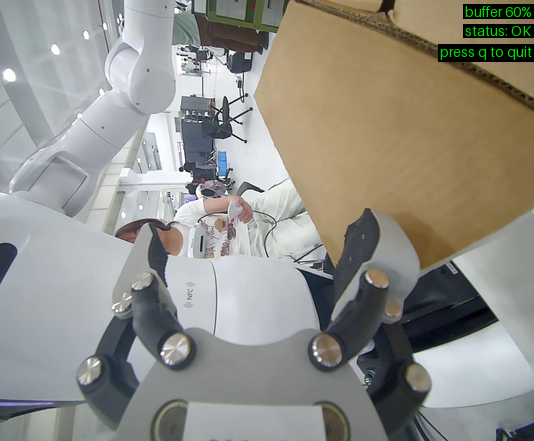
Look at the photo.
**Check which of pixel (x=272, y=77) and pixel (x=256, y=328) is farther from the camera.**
Pixel (x=256, y=328).

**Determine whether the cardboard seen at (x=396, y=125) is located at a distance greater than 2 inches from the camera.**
yes

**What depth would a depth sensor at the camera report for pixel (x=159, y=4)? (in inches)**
11.4 inches from the camera.

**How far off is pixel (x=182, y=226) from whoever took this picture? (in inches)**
I'd say 40.1 inches.

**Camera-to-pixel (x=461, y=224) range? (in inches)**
The depth is 3.2 inches.

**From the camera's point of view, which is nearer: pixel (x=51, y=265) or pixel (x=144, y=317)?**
Pixel (x=144, y=317) is the nearer one.

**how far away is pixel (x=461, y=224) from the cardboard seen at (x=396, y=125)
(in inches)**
About 2.5 inches.

